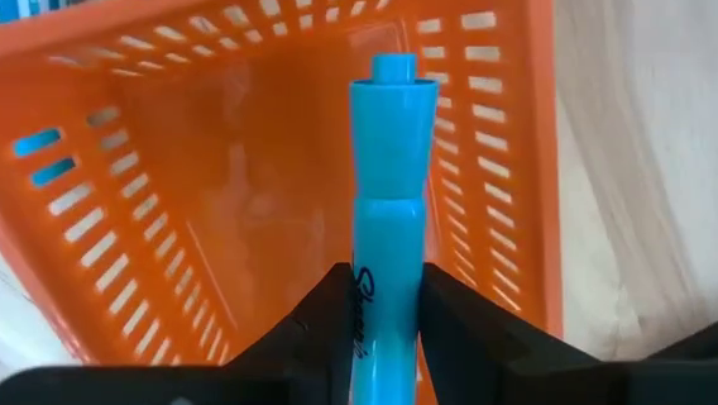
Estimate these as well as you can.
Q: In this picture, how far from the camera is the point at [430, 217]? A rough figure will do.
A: 0.15 m
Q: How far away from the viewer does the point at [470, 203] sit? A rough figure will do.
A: 0.13 m
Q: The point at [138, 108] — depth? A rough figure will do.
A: 0.12 m
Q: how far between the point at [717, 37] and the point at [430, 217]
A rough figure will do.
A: 0.11 m
